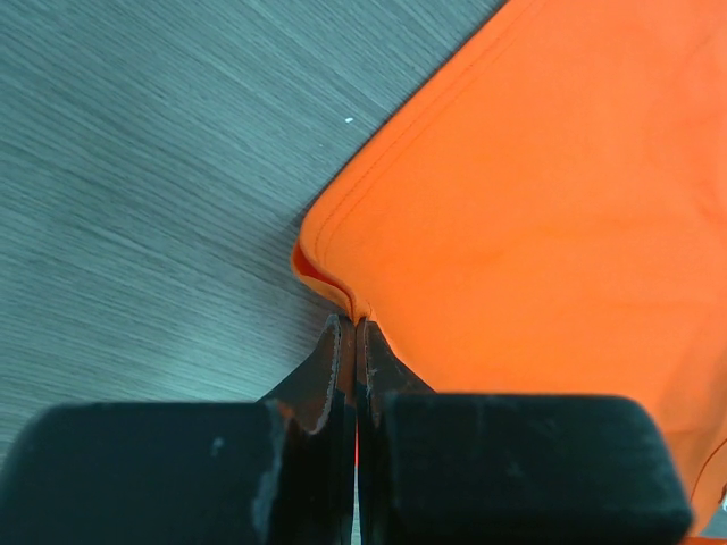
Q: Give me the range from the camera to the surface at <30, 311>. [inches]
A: ~6.9 inches.
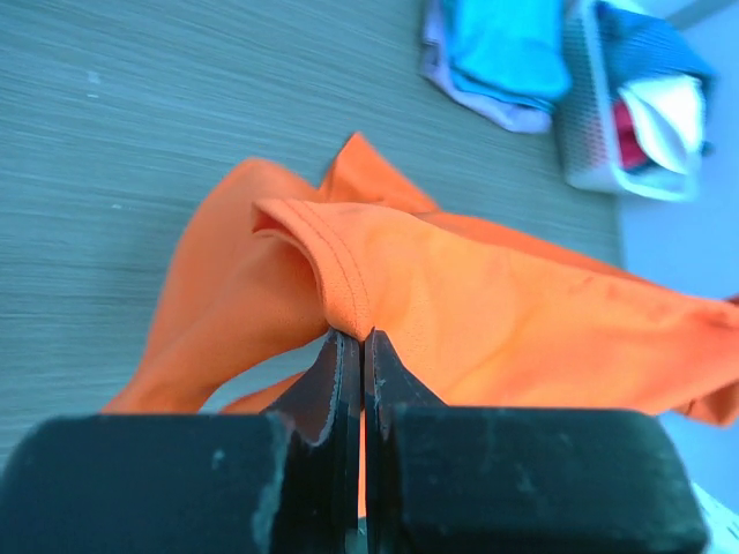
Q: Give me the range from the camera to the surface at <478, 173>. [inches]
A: ~25.7 inches.
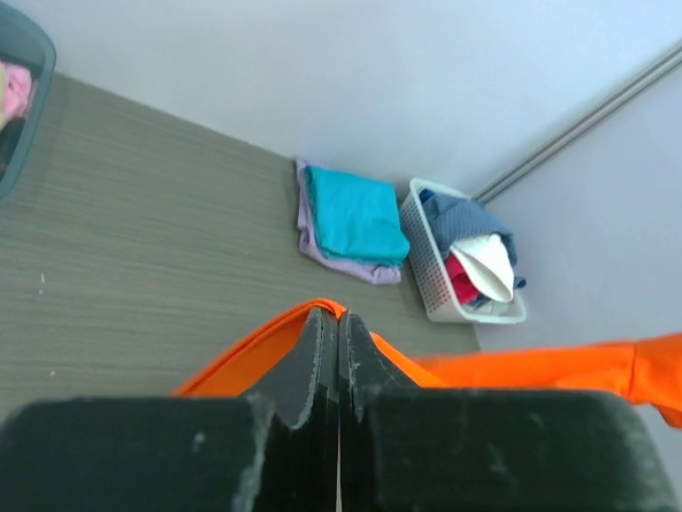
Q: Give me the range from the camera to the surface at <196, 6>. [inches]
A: ~25.9 inches.
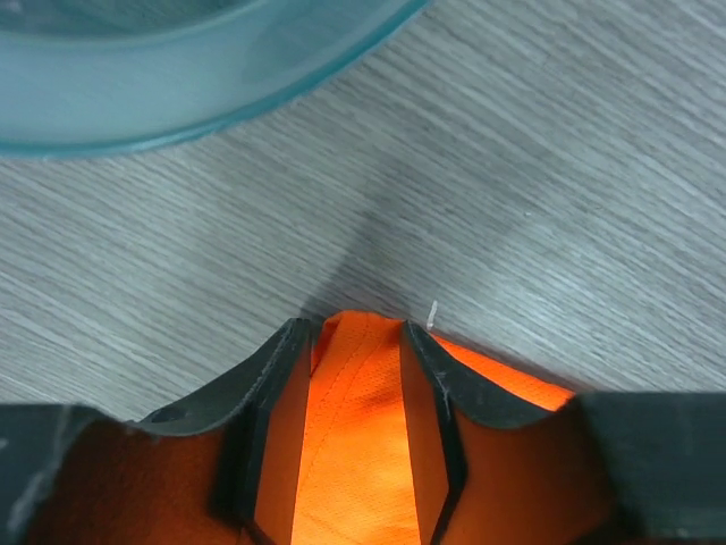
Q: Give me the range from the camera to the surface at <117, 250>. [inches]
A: ~5.8 inches.
